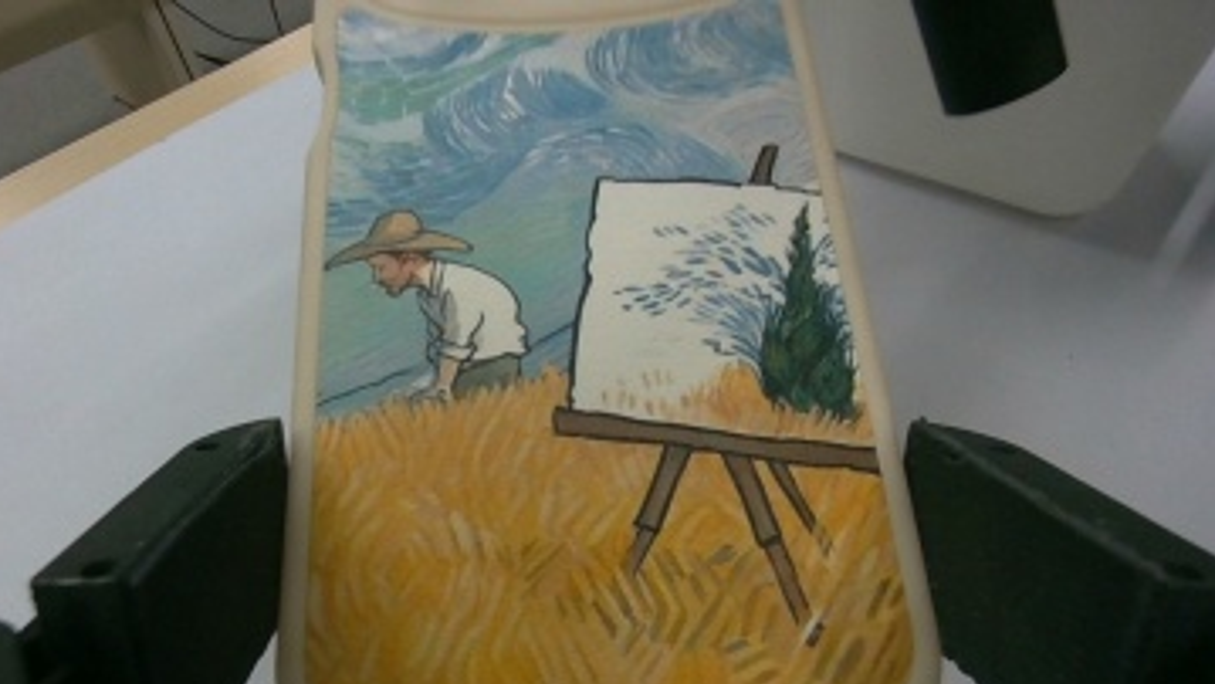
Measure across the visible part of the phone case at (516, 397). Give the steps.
Actual size ≈ 7.2 cm
Opposite edges: (296, 397), (885, 397)
Size in pixels = 885 - 296 = 589 px
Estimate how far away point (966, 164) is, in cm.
26.8
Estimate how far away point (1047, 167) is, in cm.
25.1
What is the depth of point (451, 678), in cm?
7.8
